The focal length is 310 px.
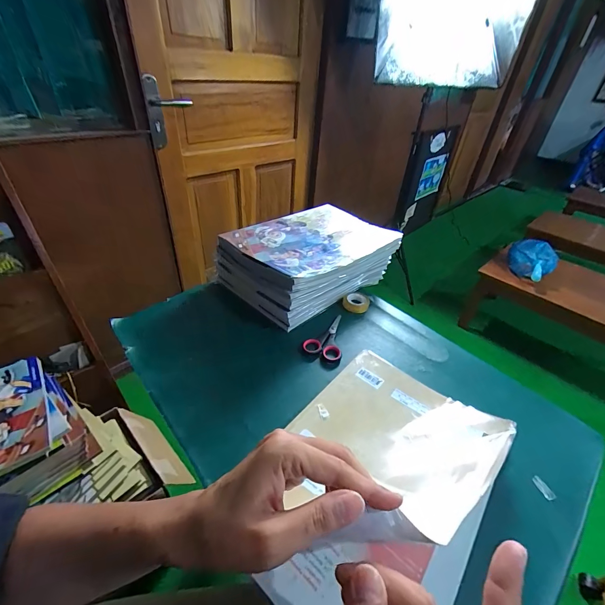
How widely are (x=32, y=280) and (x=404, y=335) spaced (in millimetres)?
851

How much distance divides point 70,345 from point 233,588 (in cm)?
71.6

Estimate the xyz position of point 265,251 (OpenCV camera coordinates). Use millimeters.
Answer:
(-63, -89, 540)

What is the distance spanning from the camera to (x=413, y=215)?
2.393 meters

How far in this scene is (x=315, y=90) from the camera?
1.313m

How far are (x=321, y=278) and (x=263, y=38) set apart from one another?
981 mm

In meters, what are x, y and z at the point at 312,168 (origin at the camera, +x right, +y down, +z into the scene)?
(0.050, -0.677, 1.570)

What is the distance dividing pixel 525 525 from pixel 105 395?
95.0cm

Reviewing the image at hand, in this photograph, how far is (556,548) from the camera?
1.012 ft

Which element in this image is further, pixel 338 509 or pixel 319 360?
pixel 319 360

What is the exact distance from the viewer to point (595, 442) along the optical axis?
38.0 cm

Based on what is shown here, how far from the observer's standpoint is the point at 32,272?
73.4 cm

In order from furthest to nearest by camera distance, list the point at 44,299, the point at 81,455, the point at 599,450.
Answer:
the point at 44,299
the point at 81,455
the point at 599,450

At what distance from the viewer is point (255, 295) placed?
0.547 metres

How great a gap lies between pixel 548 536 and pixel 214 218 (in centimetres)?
148.6

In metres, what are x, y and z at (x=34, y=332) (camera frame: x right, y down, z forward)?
(-0.673, 0.076, 0.783)

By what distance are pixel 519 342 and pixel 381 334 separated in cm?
140.9

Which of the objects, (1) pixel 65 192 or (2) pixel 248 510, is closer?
(2) pixel 248 510

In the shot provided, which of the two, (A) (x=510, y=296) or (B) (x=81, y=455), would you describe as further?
(A) (x=510, y=296)

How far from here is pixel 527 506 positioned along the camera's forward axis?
0.336 meters

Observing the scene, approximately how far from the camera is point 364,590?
162 mm

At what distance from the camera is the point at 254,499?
184 mm

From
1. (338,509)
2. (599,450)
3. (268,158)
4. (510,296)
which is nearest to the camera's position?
(338,509)
